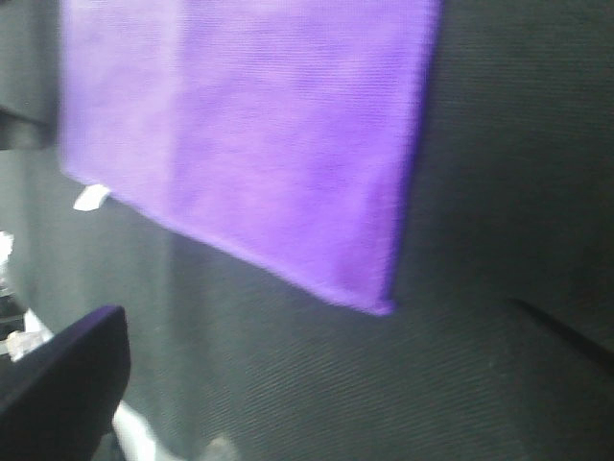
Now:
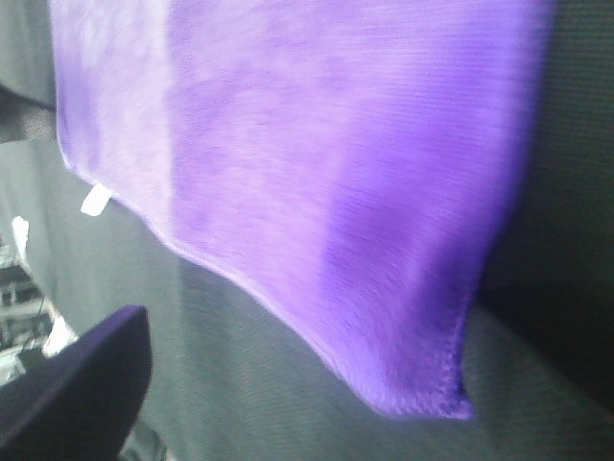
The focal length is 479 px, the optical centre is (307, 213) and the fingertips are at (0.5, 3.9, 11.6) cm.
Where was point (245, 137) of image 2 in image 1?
[231, 129]
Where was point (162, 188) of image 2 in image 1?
[159, 176]
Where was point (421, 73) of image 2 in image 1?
[364, 73]
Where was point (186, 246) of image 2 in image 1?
[179, 221]
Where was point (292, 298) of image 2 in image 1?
[266, 243]
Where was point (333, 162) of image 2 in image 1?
[302, 139]
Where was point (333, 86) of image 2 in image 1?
[303, 86]
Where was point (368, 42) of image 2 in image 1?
[329, 55]
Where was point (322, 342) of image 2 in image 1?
[290, 268]
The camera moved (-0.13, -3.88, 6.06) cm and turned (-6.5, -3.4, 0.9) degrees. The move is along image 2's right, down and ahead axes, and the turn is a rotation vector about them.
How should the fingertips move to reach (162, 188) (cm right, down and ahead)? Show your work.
Same point in image 1: (159, 176)
Lens distortion: small
Corrected for the turn = (159, 176) rotated by (6.5, 3.4, -0.9) degrees = (187, 124)
Disparity in y = 124 − 188 = -64 px
Pixels from centre = 124 − 213 = -89 px
Depth = (focal length × move down − pixels from centre × move ahead) ÷ disparity = (479 × (-3.88) − (-89) × 6.06) ÷ (-64) = (-1858.52 − (-539.34)) ÷ (-64) = -1319.18 ÷ (-64) = 20.6 cm
Right of the camera = (x − centre x) × depth ÷ focal length = (162 − 307) × 20.6 ÷ 479 = -6.2 cm
Down from the camera = (y − centre y) × depth ÷ focal length = (188 − 213) × 20.6 ÷ 479 = -1.1 cm
Offset = (right, down, depth) − fingertips = (-6.2, -1.1, 20.6) − (0.5, 3.9, 11.6) = (-6.7, -5.0, 9.0) cm
Between the fingers? no
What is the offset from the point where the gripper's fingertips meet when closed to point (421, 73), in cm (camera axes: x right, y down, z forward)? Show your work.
Same point in image 1: (364, 73)
Lens distortion: small
Corrected for the turn = (364, 73) rotated by (6.5, 3.4, -0.9) degrees = (393, 9)
Disparity in y = 9 − 73 = -64 px
Pixels from centre = 9 − 213 = -204 px
Depth = (focal length × move down − pixels from centre × move ahead) ÷ disparity = (479 × (-3.88) − (-204) × 6.06) ÷ (-64) = (-1858.52 − (-1236.24)) ÷ (-64) = -622.28 ÷ (-64) = 9.7 cm
Right of the camera = (x − centre x) × depth ÷ focal length = (421 − 307) × 9.7 ÷ 479 = 2.3 cm
Down from the camera = (y − centre y) × depth ÷ focal length = (73 − 213) × 9.7 ÷ 479 = -2.8 cm
Offset = (right, down, depth) − fingertips = (2.3, -2.8, 9.7) − (0.5, 3.9, 11.6) = (1.8, -6.7, -1.9) cm
Between the fingers? no
